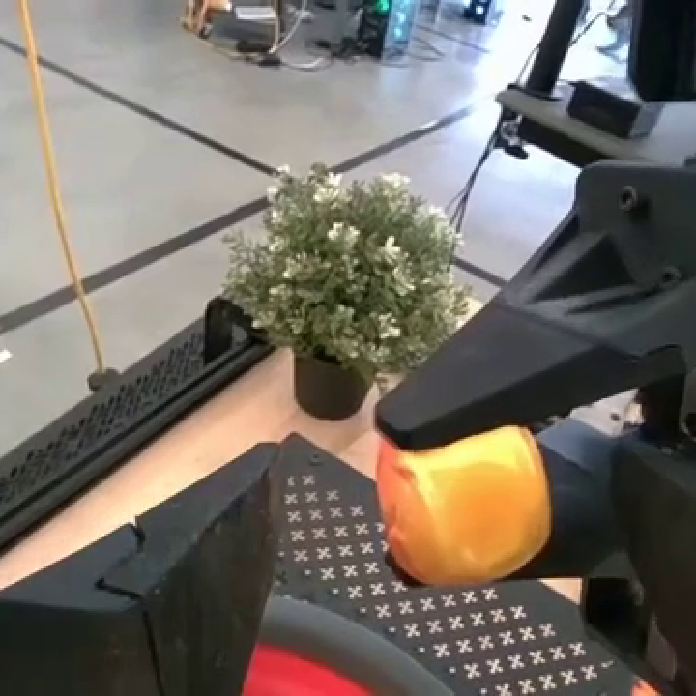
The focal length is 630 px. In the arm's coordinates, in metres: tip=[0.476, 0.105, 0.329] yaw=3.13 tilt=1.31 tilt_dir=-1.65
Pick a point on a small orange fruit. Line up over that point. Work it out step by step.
Small orange fruit: pixel (464, 505)
Going straight down, the gripper lands at: (445, 464)
Gap right in the image ≈ -0.001 m
Gap up in the image ≈ -0.016 m
Image right, in the arm's axes = (cos(yaw), sin(yaw)) = (cos(3.13), sin(3.13)) = (-1.000, 0.012)
Image up, in the arm's axes = (-sin(yaw), cos(yaw)) = (-0.012, -1.000)
Move = gap right × image right + gap up × image up = -0.001 × (-1.000, 0.012) + (-0.016) × (-0.012, -1.000) = (0.001, 0.016) m
Goal = tip + move = (0.476, 0.105) + (0.001, 0.016) = (0.477, 0.121) m
Distance to move = √(0.001² + 0.016²) = 0.016 m
Already lined up (within 0.02 m)? 0.016 < 0.02, so yes
